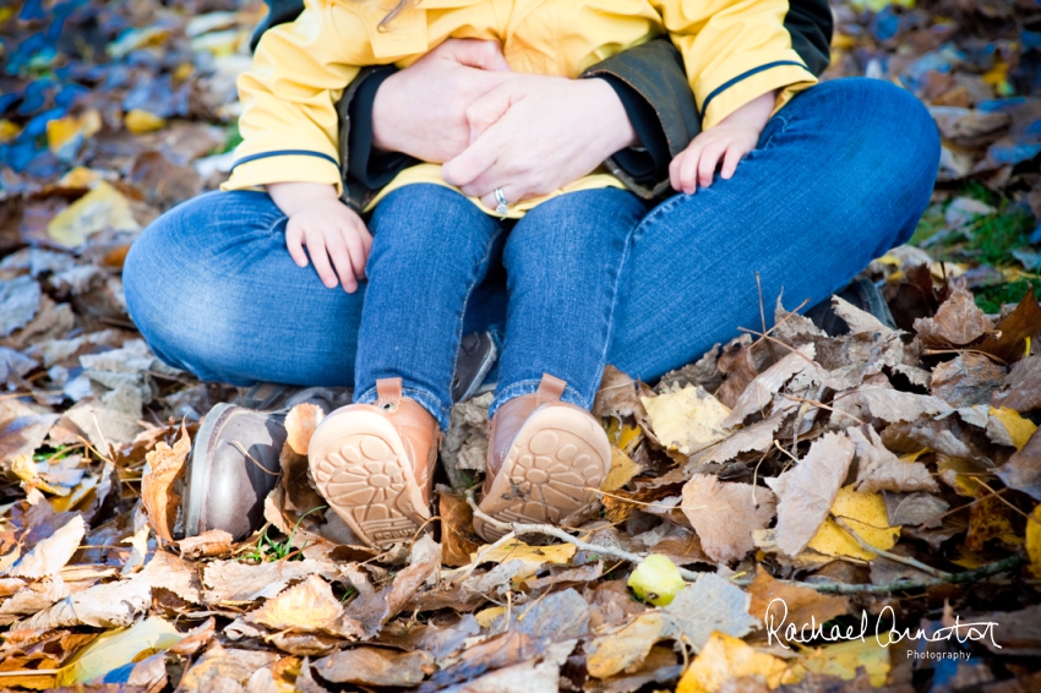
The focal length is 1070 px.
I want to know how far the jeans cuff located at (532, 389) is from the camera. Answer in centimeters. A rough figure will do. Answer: Close to 84 centimeters.
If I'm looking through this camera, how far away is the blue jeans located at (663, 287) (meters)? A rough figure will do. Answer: I'd estimate 0.95 meters.
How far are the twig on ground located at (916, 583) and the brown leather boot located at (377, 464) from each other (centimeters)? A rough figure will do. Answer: Around 38 centimeters.
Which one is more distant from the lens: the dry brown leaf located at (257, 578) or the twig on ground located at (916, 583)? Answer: It's the dry brown leaf.
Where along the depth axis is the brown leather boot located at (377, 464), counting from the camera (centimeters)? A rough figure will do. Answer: That's 78 centimeters.
